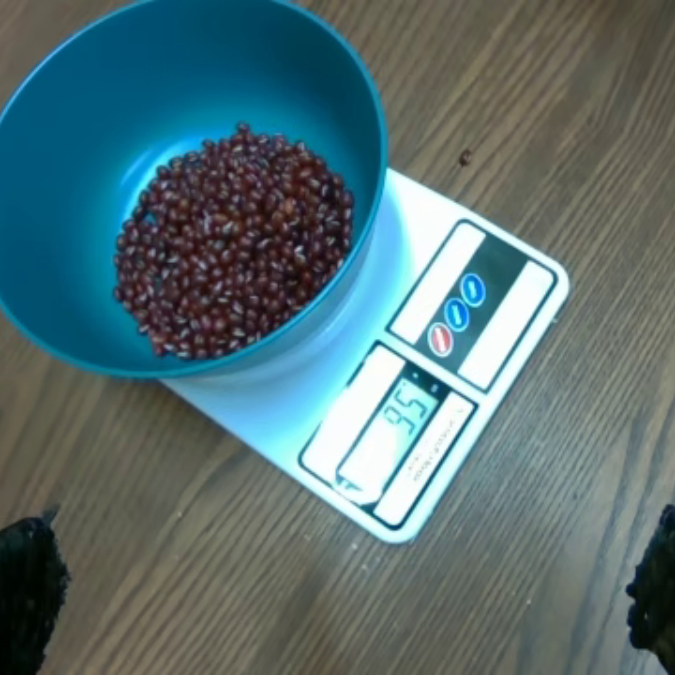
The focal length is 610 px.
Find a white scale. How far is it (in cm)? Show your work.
Location: (364, 409)
Edges: (284, 469), (467, 210)
Apparent size = √((467 − 284)² + (469 − 210)²) = 317 px
Real size ≈ 15.0 cm
Depth = focal length × real size / apparent size = 610 × 15.0 / 317 = 28.9 cm
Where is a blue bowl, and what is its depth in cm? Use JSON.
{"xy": [180, 68], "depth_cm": 28.2}
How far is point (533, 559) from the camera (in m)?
0.267
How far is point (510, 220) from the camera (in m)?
0.314
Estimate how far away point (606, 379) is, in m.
0.285
